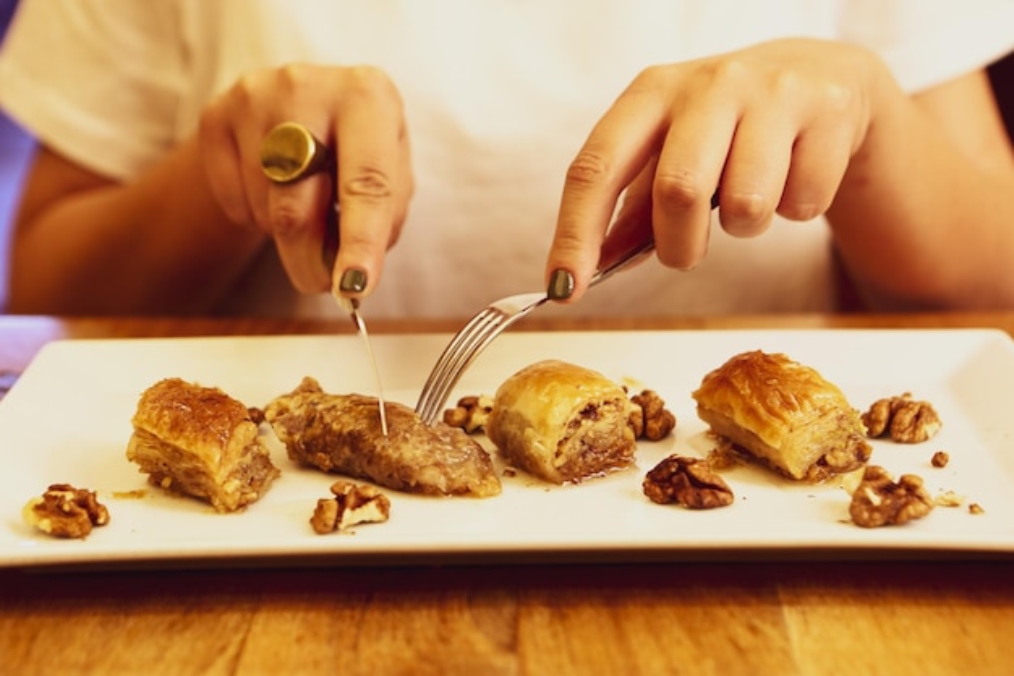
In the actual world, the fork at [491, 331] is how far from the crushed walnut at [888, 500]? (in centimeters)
About 15.8 cm
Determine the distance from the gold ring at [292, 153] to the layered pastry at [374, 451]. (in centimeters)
About 13.4 cm
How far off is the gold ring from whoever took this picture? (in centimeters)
About 67.1 cm
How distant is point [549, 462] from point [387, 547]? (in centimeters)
About 8.4 cm
